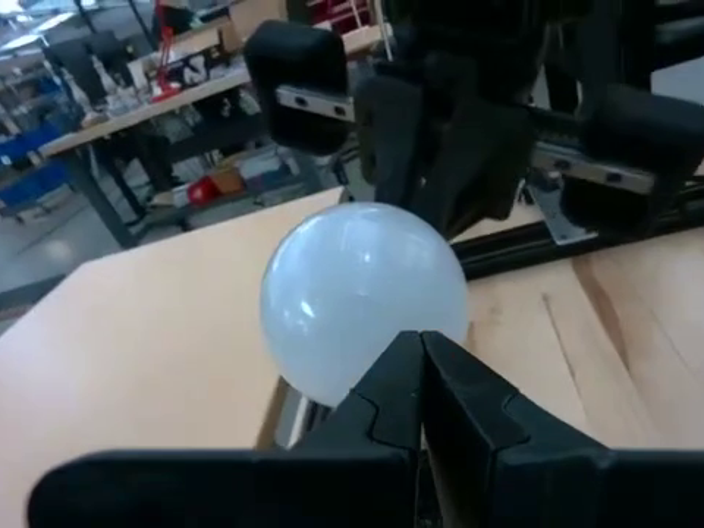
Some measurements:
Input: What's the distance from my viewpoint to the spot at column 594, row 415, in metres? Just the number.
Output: 0.383
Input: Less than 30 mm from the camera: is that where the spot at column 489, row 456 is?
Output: no
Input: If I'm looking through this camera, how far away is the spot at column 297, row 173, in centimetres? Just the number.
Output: 236.8
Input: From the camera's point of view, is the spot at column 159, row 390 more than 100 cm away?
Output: no
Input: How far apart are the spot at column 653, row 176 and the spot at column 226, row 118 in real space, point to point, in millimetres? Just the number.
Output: 2785
